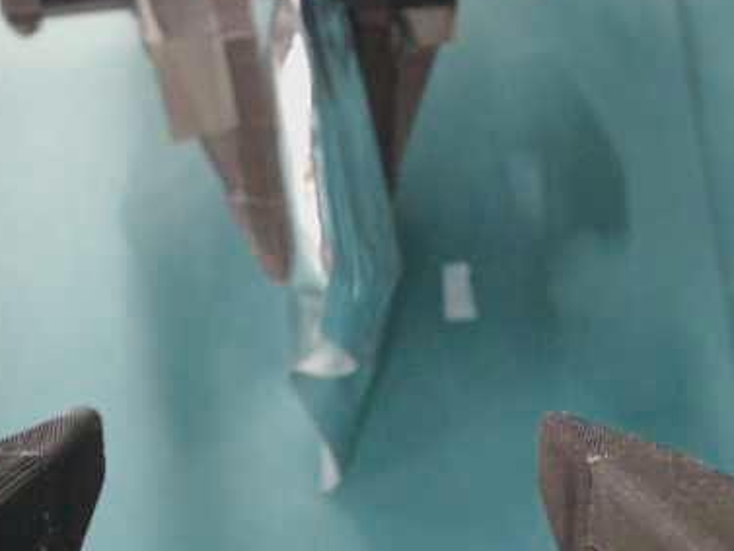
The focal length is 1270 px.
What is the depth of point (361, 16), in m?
0.321
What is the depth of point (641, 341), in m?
0.400
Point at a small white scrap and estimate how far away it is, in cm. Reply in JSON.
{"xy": [460, 293], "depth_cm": 40.1}
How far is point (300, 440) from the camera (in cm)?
38.6
